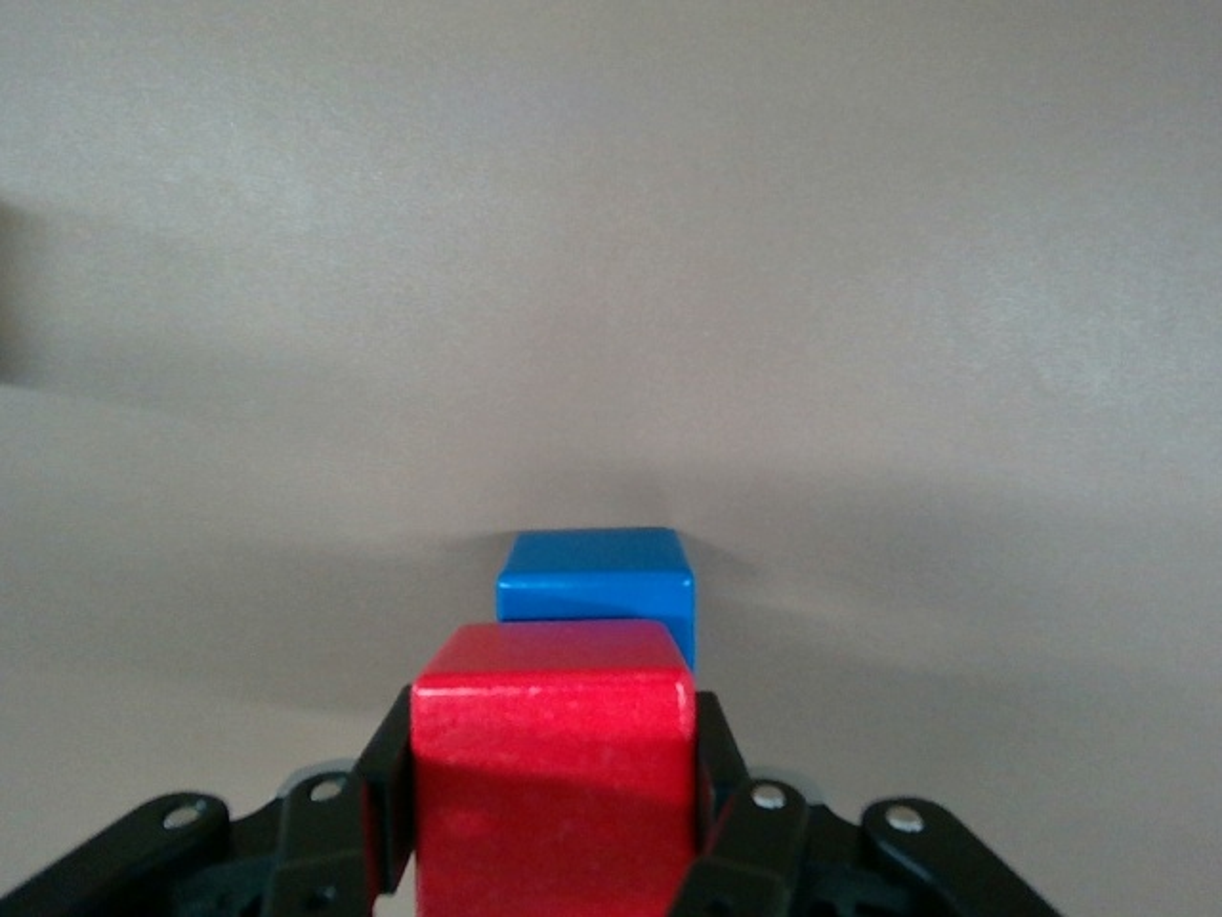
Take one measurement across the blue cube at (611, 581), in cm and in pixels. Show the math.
Physical size ~ 5.3 cm
Edge pixels: (508, 555), (695, 603)
Apparent size = sqrt((695 - 508)**2 + (603 - 555)**2) = 193 px
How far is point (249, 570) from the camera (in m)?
0.230
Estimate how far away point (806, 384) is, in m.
0.224
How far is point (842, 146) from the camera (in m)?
0.215
